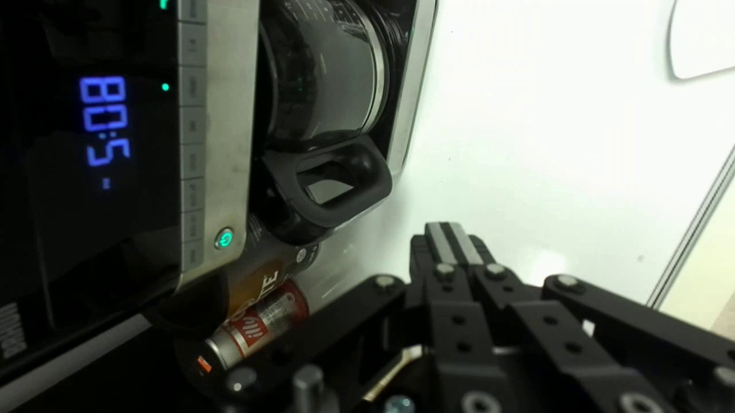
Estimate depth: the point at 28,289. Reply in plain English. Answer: The picture puts the point at 28,289 at a depth of 14 cm.
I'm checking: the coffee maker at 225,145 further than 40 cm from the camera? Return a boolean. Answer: False
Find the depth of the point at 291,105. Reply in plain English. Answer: In camera coordinates, the point at 291,105 has a depth of 26 cm.
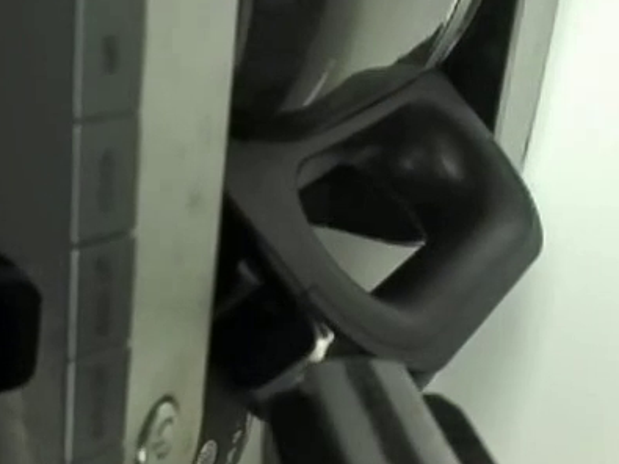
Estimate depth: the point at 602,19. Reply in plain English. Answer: The picture puts the point at 602,19 at a depth of 38 cm.
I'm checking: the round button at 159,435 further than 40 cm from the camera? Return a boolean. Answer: False
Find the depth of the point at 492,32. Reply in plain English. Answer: In camera coordinates, the point at 492,32 has a depth of 34 cm.
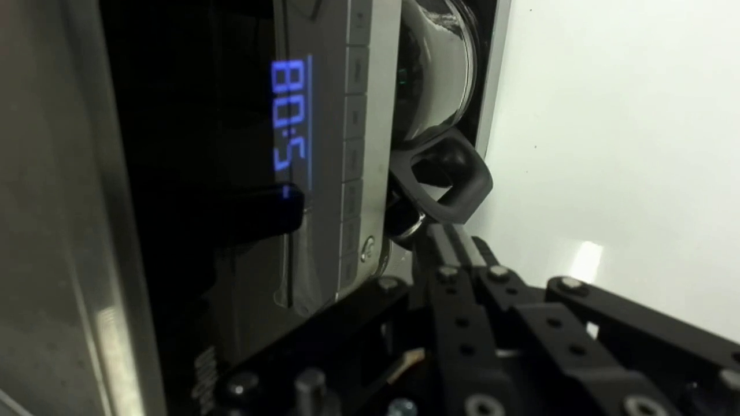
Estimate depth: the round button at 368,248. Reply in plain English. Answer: The picture puts the round button at 368,248 at a depth of 19 cm.
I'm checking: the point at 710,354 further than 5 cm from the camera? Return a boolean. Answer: True
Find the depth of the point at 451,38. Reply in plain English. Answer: In camera coordinates, the point at 451,38 has a depth of 28 cm.
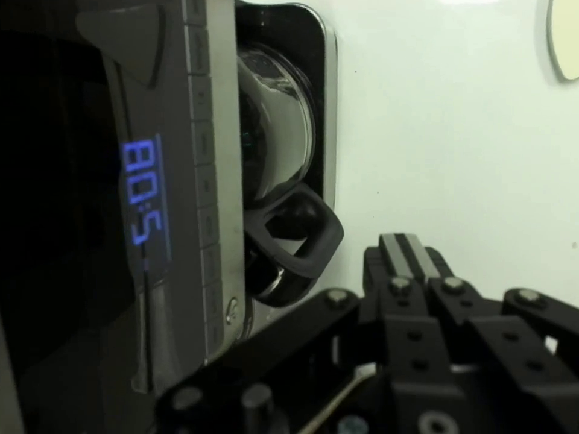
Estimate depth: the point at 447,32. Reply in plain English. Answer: The picture puts the point at 447,32 at a depth of 38 cm.
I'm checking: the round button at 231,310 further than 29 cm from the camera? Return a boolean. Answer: False
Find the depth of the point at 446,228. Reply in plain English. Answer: In camera coordinates, the point at 446,228 has a depth of 41 cm.
